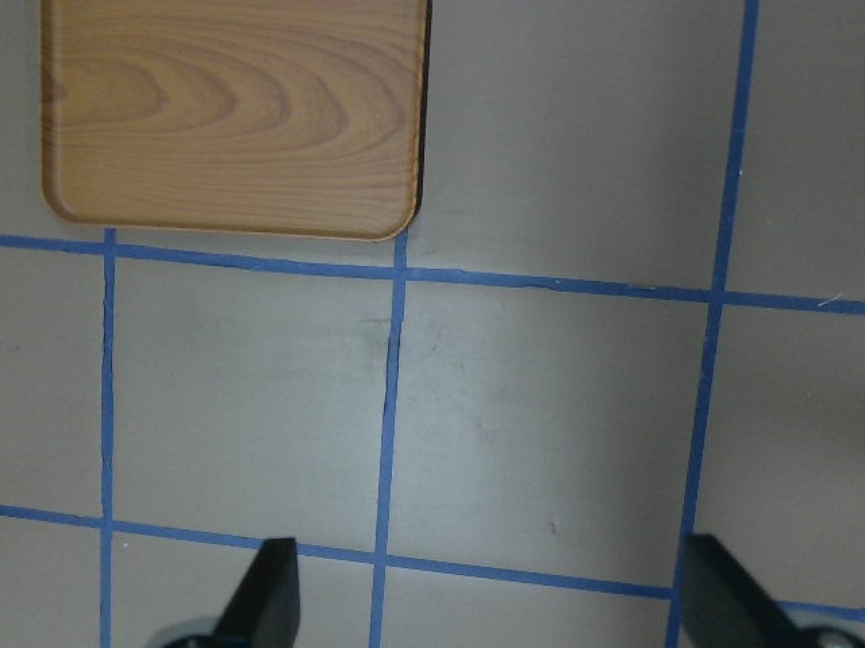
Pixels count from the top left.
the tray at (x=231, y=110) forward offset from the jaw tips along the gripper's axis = 34.9 cm.
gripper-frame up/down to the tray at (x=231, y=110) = Up by 19.1 cm.
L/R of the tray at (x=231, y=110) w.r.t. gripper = Left.
